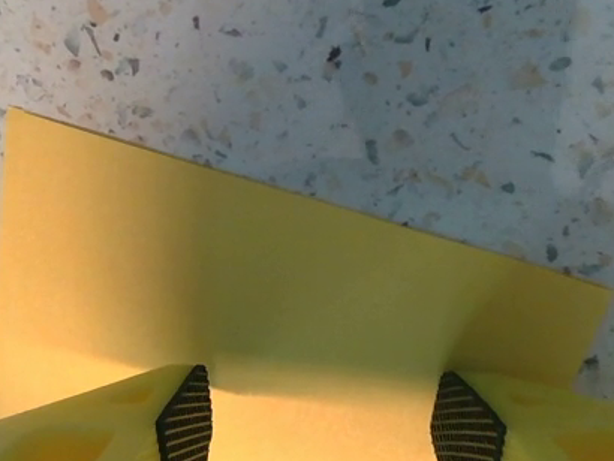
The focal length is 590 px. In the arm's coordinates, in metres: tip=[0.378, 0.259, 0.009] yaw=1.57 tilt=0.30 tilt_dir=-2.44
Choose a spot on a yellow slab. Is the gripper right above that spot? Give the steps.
Yellow slab: pixel (146, 259)
Going straight down, the gripper lands at: (331, 384)
Offset right in the picture ≈ -0.031 m
Offset up in the picture ≈ 0.020 m
Picture right, in the arm's axes = (cos(yaw), sin(yaw)) = (cos(1.57), sin(1.57)) = (0.001, 1.000)
Picture up, in the arm's axes = (-sin(yaw), cos(yaw)) = (-1.000, 0.001)
Move = offset right × picture right + offset up × picture up = -0.031 × (0.001, 1.000) + 0.020 × (-1.000, 0.001) = (-0.020, -0.031) m
New position = tip + move = (0.378, 0.259) + (-0.020, -0.031) = (0.358, 0.228) m
Distance to move = √((-0.020)² + (-0.031)²) = 0.037 m
Lined up (within 0.02 m)? 0.037 ≥ 0.02, so no
